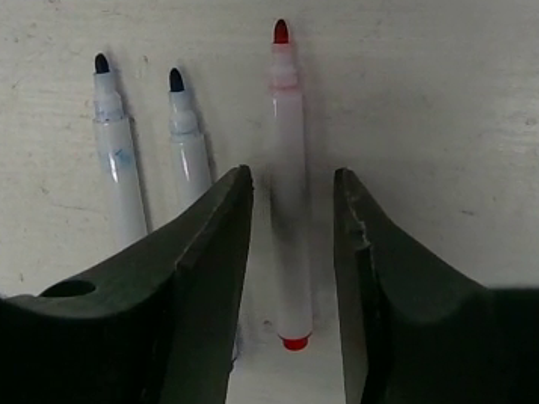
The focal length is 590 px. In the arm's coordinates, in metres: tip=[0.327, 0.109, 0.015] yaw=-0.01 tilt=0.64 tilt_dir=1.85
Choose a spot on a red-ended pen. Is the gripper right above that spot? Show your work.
Red-ended pen: pixel (287, 181)
Spot straight below the gripper: (291, 183)
Gap right in the picture ≈ -0.001 m
Gap up in the picture ≈ 0.001 m
Picture right, in the arm's axes = (cos(yaw), sin(yaw)) = (cos(-0.01), sin(-0.01)) = (1.000, -0.010)
Picture up, in the arm's axes = (-sin(yaw), cos(yaw)) = (0.010, 1.000)
Move = gap right * picture right + gap up * picture up = -0.001 * (1.000, -0.010) + 0.001 * (0.010, 1.000) = (-0.001, 0.001) m
New position = tip + move = (0.327, 0.109) + (-0.001, 0.001) = (0.326, 0.110) m
Length of the move = sqrt((-0.001)^2 + 0.001^2) = 0.001 m
Lined up (within 0.02 m)? 0.001 < 0.02, so yes
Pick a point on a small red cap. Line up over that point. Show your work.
Small red cap: pixel (280, 38)
Spot straight below the gripper: (291, 183)
Gap right in the picture ≈ -0.001 m
Gap up in the picture ≈ 0.037 m
Picture right, in the arm's axes = (cos(yaw), sin(yaw)) = (cos(-0.01), sin(-0.01)) = (1.000, -0.010)
Picture up, in the arm's axes = (-sin(yaw), cos(yaw)) = (0.010, 1.000)
Move = gap right * picture right + gap up * picture up = -0.001 * (1.000, -0.010) + 0.037 * (0.010, 1.000) = (-0.001, 0.037) m
New position = tip + move = (0.327, 0.109) + (-0.001, 0.037) = (0.326, 0.146) m
Length of the move = sqrt((-0.001)^2 + 0.037^2) = 0.037 m
Lined up before the move (within 0.02 m)? 0.037 >= 0.02, so no
